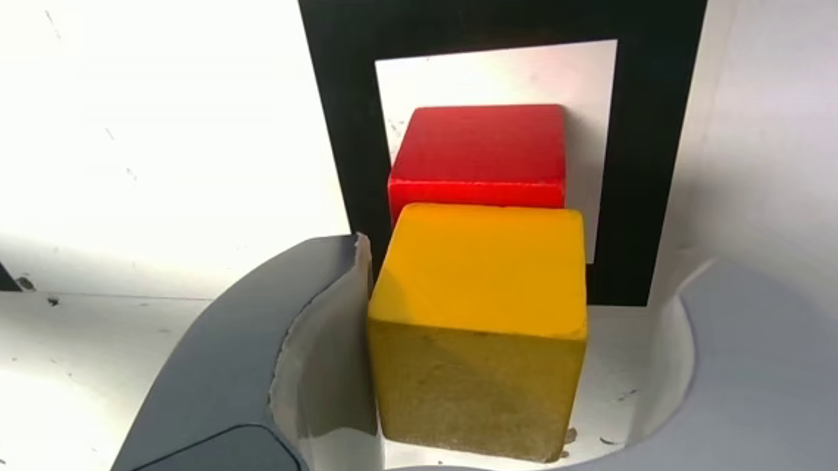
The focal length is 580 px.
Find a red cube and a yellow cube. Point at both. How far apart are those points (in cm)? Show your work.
Red cube: pixel (478, 161), depth ≈ 13.6 cm
Yellow cube: pixel (485, 315), depth ≈ 10.4 cm
Gap in the image plane ≈ 3.6 cm
Depth gap = 13.6 − 10.4 = 3.2 cm
Total distance = √(gap in the image plane² + depth gap²) = √(3.6² + 3.2²) = 4.8 cm
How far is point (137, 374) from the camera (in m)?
0.295
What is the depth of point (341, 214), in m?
0.194
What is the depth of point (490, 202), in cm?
13.1
